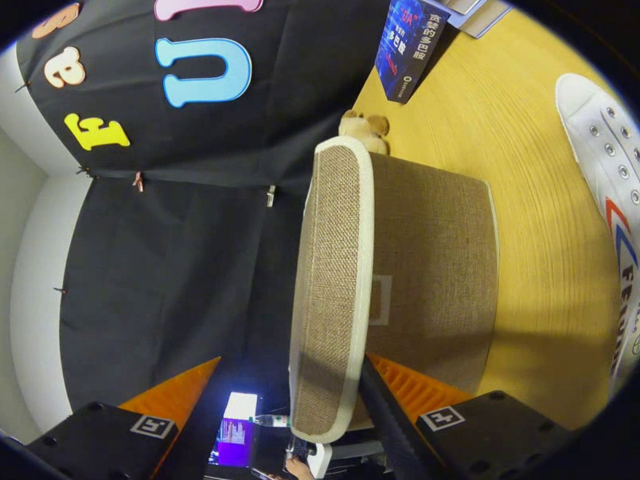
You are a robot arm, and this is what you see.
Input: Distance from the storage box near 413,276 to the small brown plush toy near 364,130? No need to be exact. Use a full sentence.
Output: From the small brown plush toy near 364,130 to the storage box near 413,276 it is 45 centimetres.
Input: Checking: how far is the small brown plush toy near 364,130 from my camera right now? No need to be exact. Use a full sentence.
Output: The small brown plush toy near 364,130 has a depth from the camera of 52 centimetres.
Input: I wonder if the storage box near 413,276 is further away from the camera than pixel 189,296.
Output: Nope.
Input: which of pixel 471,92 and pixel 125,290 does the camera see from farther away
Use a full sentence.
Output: As for pixel 471,92 and pixel 125,290, the farther away is pixel 125,290.
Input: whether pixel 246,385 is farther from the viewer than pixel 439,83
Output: Yep.
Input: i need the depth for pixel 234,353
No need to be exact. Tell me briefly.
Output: Pixel 234,353 sits 95 centimetres from the camera.
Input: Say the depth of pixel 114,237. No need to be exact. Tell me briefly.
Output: Along the camera's viewing axis, pixel 114,237 is 102 centimetres out.
